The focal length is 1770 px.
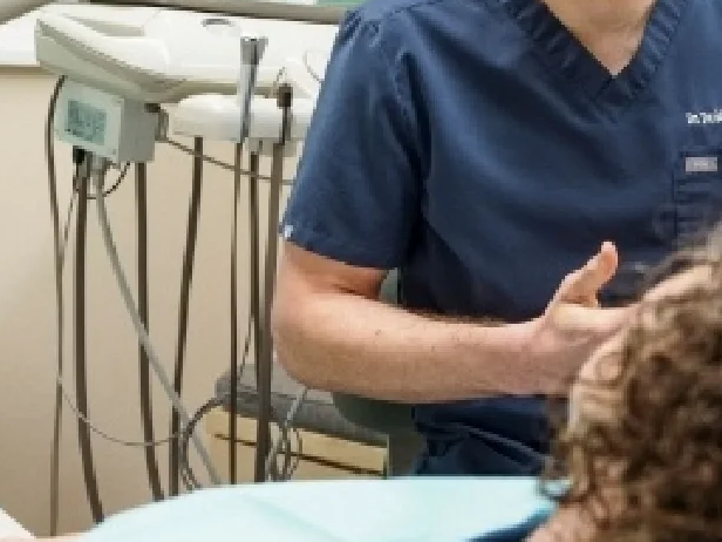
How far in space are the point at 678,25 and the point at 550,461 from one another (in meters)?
0.75

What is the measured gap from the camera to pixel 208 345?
11.6 ft

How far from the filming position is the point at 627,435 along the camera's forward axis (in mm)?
740

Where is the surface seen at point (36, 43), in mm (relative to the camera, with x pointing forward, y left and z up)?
(2409, 410, 296)

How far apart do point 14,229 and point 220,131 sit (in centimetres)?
119

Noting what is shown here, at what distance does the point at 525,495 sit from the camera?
104 cm

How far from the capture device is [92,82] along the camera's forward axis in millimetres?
2281

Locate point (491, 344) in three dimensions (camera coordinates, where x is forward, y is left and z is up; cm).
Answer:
(127, -10, -5)

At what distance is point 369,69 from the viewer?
1.48 metres

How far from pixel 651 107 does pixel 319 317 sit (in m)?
0.33

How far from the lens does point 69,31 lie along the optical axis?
2247mm

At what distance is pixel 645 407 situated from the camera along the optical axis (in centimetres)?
73

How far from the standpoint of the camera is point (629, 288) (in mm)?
1498

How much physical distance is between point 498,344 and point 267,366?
0.99m

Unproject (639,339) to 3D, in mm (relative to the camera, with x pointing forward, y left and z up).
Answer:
(758, -121, -30)

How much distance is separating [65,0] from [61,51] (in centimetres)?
7

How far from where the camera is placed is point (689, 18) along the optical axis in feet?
4.93
